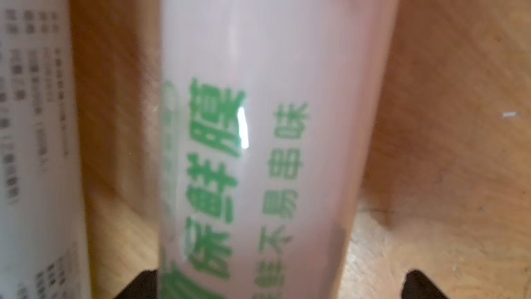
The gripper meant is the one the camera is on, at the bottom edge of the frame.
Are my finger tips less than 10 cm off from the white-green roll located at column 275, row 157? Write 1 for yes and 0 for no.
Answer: 1
